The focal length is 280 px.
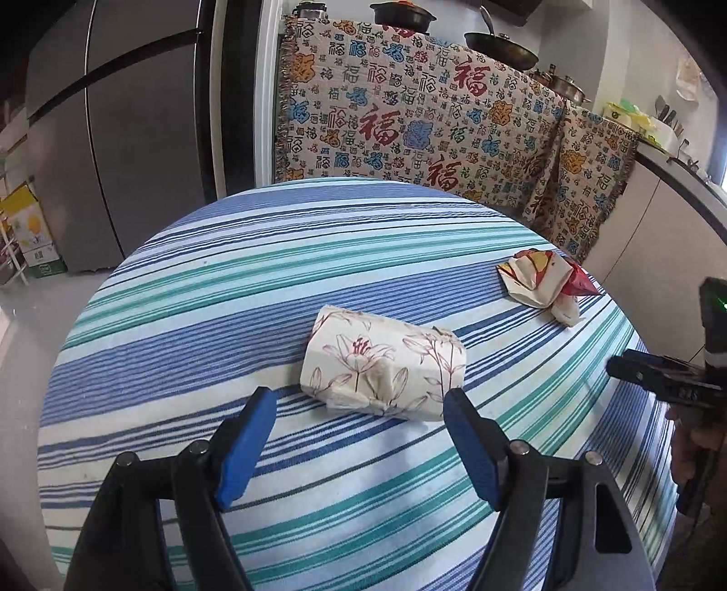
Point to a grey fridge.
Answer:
(112, 136)

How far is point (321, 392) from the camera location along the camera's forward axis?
0.427 ft

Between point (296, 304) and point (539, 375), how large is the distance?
0.20 metres

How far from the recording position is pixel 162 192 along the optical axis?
634mm

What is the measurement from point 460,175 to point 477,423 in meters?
0.92

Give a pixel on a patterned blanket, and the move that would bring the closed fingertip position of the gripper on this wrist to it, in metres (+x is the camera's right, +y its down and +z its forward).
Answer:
(409,119), offset (0.149, -0.585, 0.515)

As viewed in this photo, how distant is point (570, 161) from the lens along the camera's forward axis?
2.078ft

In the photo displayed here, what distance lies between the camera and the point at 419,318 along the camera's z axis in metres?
0.20

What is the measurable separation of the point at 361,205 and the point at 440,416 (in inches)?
10.42

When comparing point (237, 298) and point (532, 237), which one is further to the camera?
point (532, 237)

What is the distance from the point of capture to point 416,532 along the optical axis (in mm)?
103

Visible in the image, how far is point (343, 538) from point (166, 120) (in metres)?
0.89

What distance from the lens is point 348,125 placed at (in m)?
0.65

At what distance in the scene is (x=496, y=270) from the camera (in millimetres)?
268

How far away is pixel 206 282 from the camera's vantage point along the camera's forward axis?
197 millimetres

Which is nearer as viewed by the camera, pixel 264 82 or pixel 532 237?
pixel 532 237

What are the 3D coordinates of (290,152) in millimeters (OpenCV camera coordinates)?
(-192, -454, 683)

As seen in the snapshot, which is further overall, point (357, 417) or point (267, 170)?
point (267, 170)

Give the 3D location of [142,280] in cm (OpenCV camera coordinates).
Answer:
(-18.8, -2.6, 18.8)
